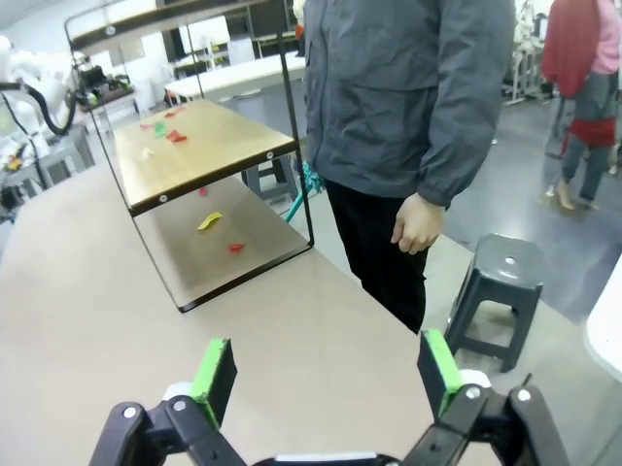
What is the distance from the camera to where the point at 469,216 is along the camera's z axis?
1.88m

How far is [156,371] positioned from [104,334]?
0.12 meters

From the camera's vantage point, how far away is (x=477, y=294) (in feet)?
3.44

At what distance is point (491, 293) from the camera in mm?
1014

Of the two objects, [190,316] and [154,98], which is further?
[154,98]

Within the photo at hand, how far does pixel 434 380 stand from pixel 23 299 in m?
0.68

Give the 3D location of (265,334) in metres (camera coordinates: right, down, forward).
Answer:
(-0.051, 0.104, 0.386)

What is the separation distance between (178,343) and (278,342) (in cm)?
12.3

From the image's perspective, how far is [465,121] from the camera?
1.560 ft

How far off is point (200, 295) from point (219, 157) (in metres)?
0.18

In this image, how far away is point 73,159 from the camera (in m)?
1.86

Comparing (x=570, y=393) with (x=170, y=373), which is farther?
(x=570, y=393)

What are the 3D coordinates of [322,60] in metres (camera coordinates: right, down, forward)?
(0.021, -0.344, 0.600)

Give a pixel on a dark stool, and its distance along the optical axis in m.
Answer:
[501,278], 0.986 m

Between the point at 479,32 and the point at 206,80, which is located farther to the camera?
the point at 206,80

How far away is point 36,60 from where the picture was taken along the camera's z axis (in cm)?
156.8

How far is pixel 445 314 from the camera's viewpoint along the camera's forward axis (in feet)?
4.50

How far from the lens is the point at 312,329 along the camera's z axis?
1.263 feet
